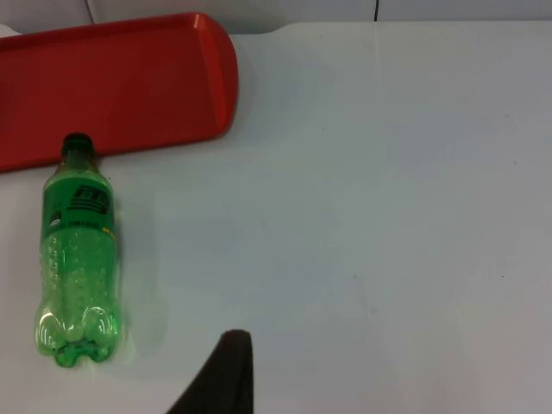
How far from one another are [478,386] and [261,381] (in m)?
0.163

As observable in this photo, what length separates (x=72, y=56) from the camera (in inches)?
27.35

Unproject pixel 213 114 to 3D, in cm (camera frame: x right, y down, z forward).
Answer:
(-7.1, -12.5, 60.7)

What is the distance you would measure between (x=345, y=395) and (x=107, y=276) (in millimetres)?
211

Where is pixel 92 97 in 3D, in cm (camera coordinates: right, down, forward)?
(-21.9, -14.9, 63.6)

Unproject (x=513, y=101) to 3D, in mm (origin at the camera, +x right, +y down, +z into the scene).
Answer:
(273, -138, 607)

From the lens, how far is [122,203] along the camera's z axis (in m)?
0.528

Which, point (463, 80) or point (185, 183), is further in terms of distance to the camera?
point (463, 80)

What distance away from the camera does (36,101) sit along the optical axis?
0.635 metres

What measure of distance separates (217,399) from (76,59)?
69.8 centimetres

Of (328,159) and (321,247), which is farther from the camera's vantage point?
(328,159)

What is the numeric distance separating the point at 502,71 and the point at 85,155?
0.492 metres

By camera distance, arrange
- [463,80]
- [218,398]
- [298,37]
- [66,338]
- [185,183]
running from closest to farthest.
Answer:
[218,398]
[66,338]
[185,183]
[463,80]
[298,37]

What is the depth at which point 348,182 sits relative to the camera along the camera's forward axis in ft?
1.756

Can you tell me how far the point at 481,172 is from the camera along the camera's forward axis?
0.537 m

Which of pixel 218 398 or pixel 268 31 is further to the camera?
pixel 268 31

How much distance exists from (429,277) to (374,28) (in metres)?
0.401

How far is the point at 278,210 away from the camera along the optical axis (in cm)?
51.5

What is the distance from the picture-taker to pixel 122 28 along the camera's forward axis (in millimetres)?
723

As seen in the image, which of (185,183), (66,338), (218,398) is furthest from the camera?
(185,183)

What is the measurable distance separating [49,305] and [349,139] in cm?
34.3

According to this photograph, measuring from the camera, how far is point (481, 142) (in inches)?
22.24

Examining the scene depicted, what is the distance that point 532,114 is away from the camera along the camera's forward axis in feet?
1.940
